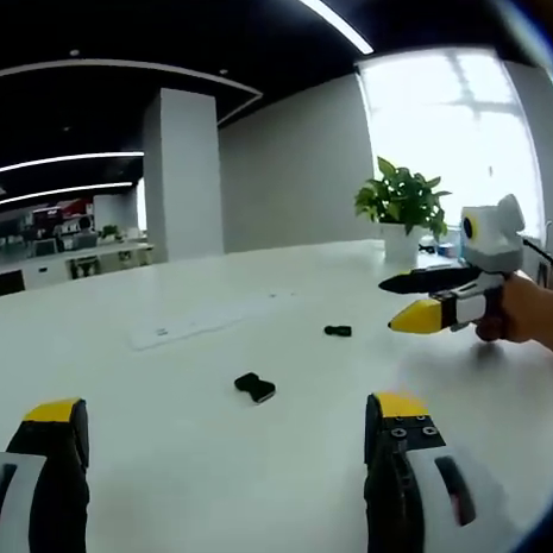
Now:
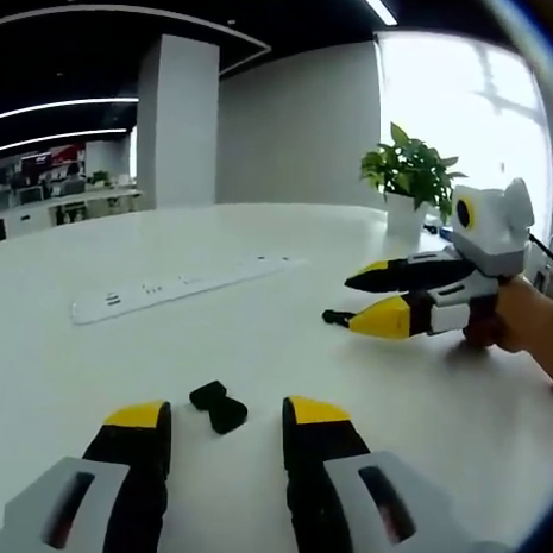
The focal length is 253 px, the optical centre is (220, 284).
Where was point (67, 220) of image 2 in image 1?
[81, 273]
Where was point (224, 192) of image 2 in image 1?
[231, 241]
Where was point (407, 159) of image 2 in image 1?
[395, 189]
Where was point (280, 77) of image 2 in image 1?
[273, 122]
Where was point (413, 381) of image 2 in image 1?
[401, 365]
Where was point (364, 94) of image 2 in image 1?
[353, 128]
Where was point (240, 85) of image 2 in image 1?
[237, 133]
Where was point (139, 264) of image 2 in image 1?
[173, 306]
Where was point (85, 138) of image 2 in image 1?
[92, 192]
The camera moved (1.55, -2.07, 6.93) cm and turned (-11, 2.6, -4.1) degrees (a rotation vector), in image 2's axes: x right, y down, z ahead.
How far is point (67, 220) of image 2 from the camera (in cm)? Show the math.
In image 1: (81, 273)
Lens distortion: too large to triangulate
Depth by eye ~ 306.2 cm
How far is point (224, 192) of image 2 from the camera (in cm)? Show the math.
In image 1: (231, 241)
Lens distortion: small
Without the rotation = (231, 241) rotated by (11, -2.6, 4.1) degrees = (225, 189)
Shift in y = 189 - 192 = -3 px, too small to triangulate
Depth by eye ~ 309.6 cm
